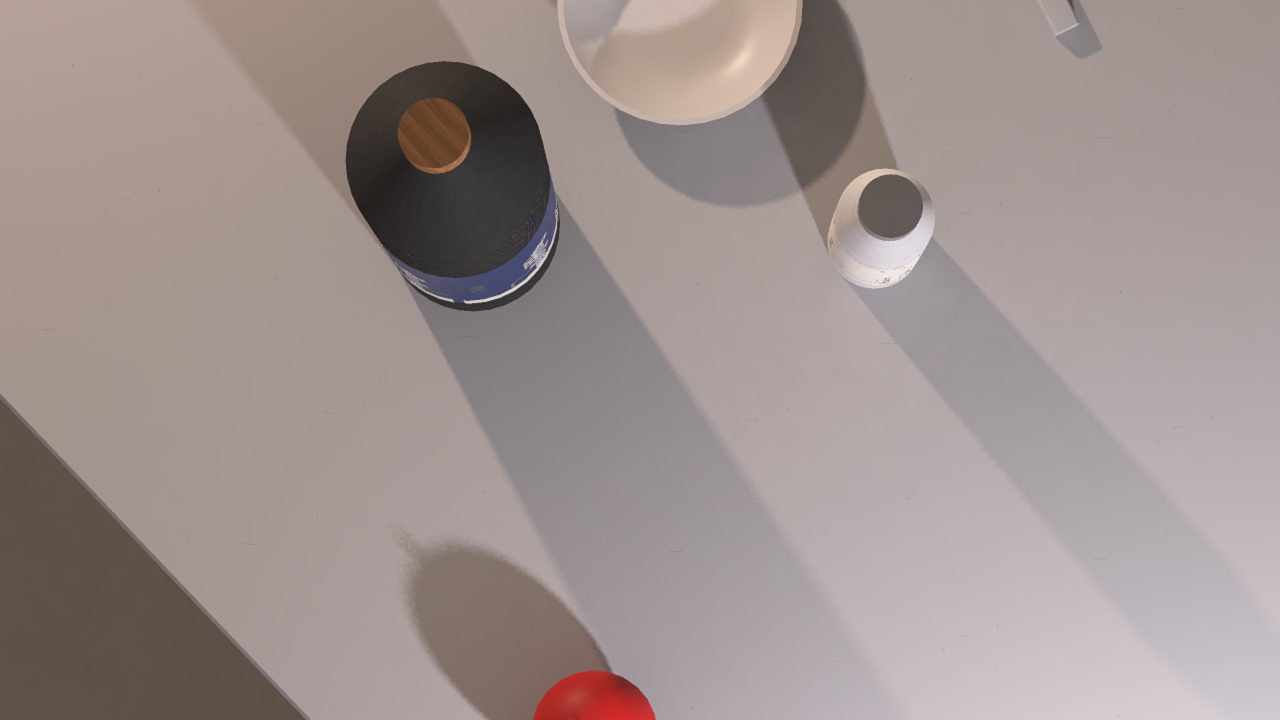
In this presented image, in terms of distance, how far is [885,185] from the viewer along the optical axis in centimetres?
169.9

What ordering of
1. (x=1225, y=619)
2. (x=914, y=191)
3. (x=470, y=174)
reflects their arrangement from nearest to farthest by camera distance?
(x=470, y=174), (x=914, y=191), (x=1225, y=619)

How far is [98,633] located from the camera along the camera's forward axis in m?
2.666

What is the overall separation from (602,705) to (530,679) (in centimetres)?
6.7

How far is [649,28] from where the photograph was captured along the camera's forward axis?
6.049 feet

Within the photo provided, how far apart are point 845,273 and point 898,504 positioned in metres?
0.119

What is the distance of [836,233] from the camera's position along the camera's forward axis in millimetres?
1754

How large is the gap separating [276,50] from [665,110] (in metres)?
0.201

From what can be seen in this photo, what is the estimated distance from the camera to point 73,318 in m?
1.837

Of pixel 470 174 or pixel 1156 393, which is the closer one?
pixel 470 174

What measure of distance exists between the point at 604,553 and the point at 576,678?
0.250ft

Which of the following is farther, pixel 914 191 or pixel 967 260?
pixel 967 260

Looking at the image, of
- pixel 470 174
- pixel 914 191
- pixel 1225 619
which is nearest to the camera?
pixel 470 174

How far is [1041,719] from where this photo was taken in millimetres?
1816

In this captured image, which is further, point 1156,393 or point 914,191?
point 1156,393

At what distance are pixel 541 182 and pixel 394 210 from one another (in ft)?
0.227

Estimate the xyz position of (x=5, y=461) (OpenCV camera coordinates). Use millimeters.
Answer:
(-467, 75, 2678)

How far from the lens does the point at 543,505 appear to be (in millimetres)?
1827

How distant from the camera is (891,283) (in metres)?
1.825

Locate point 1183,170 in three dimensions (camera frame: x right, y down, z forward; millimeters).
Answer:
(275, -96, 1839)

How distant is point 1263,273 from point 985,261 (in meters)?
0.140

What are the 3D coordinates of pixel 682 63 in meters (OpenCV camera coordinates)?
(0.022, -0.150, 1.842)

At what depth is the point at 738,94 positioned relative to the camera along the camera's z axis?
1.826 meters
